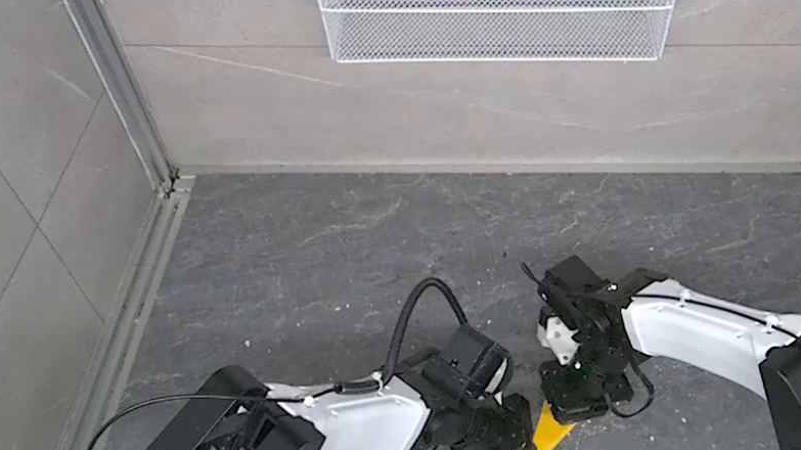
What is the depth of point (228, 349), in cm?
102.0
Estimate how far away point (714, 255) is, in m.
1.128
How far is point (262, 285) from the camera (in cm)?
109.4
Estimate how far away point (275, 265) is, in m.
1.114
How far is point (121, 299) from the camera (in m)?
1.137
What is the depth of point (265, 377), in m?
0.992
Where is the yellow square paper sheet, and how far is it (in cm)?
(550, 433), 93.7 cm
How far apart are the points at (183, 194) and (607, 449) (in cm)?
78.9
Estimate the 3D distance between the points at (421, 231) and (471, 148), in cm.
18.4
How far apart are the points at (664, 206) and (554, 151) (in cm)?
20.2
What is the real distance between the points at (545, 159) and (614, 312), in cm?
58.4
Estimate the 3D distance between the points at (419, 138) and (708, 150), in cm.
48.8
